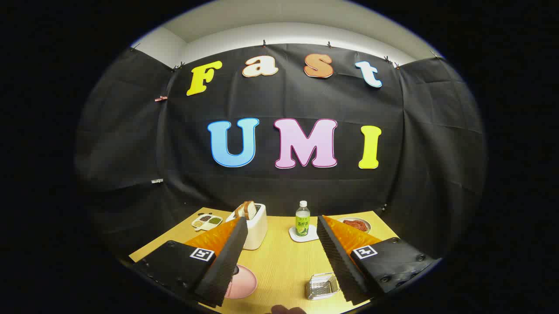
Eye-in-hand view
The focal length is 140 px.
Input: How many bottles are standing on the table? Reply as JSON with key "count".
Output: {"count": 1}
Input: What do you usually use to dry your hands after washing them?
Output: A towel
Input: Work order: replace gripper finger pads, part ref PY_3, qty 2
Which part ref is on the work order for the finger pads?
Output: PY_3
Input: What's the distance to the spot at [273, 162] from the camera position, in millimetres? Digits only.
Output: 785
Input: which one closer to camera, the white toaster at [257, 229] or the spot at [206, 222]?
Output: white toaster
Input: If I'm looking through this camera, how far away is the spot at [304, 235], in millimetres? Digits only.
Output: 560
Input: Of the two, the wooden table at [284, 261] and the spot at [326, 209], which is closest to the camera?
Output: wooden table at [284, 261]
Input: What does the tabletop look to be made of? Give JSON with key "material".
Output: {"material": "wood"}
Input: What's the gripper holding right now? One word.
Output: Nothing
